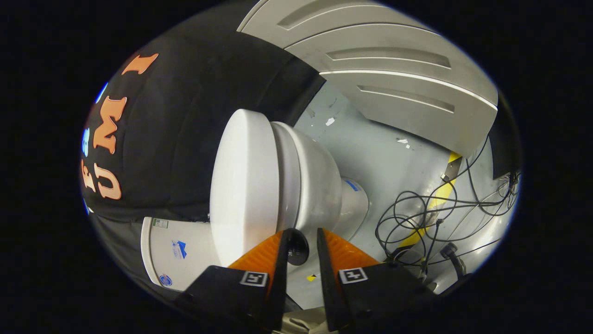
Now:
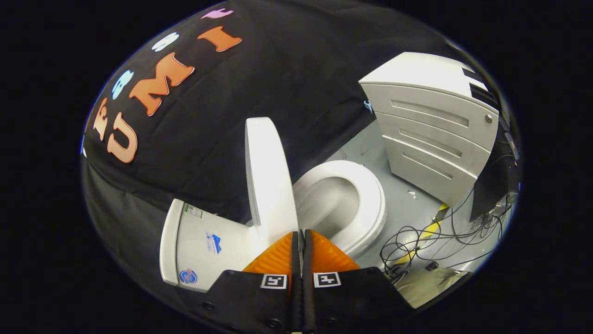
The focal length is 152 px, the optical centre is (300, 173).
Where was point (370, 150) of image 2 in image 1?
[339, 98]
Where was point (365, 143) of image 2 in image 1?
[332, 93]
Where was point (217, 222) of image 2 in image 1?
[181, 229]
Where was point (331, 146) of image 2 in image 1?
[297, 107]
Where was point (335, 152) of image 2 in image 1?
[302, 113]
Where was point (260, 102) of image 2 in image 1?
[195, 95]
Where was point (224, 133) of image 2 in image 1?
[176, 136]
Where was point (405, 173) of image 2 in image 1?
[382, 118]
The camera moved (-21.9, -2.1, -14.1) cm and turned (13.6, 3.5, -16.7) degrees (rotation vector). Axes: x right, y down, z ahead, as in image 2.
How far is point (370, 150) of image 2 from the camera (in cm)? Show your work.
Match in image 1: (339, 98)
Lens distortion: too large to triangulate
Depth by eye ≈ 97.6 cm
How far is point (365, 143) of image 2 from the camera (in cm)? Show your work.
Match in image 1: (332, 93)
Lens distortion: too large to triangulate
Depth by eye ≈ 104.0 cm
